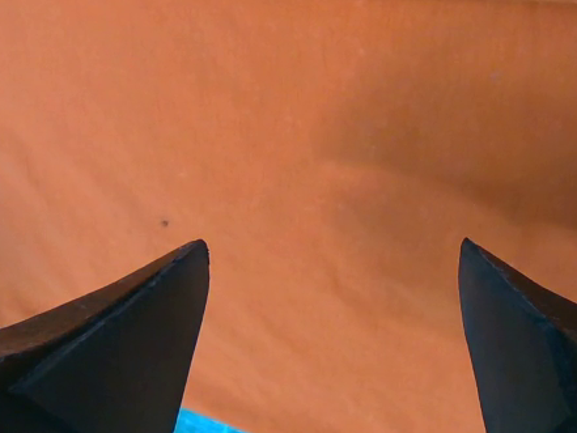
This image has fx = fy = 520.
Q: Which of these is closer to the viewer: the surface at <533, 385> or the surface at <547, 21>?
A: surface at <533, 385>
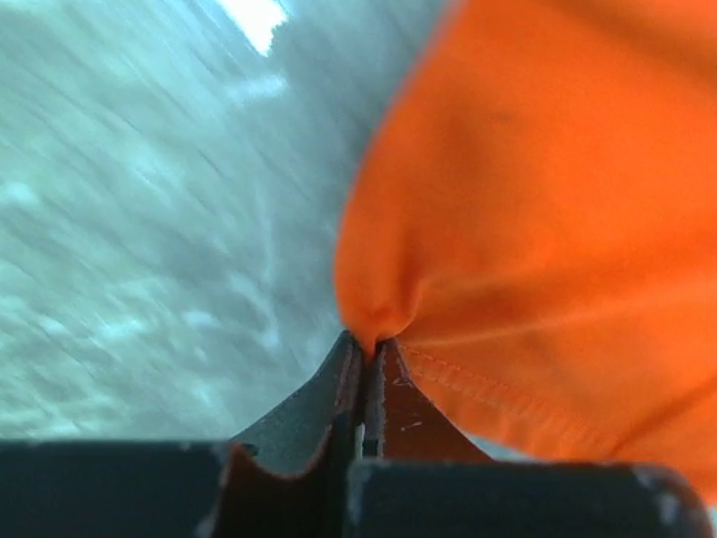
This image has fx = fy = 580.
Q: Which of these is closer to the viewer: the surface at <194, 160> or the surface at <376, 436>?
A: surface at <376, 436>
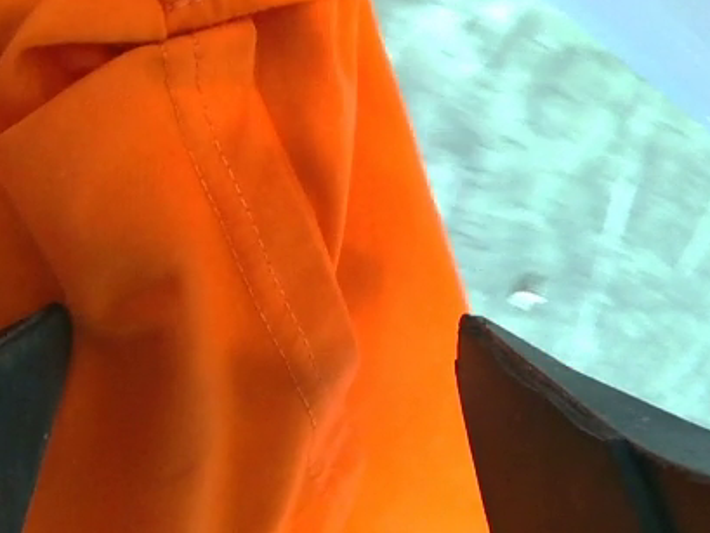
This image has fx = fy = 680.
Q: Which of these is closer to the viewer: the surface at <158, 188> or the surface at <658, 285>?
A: surface at <158, 188>
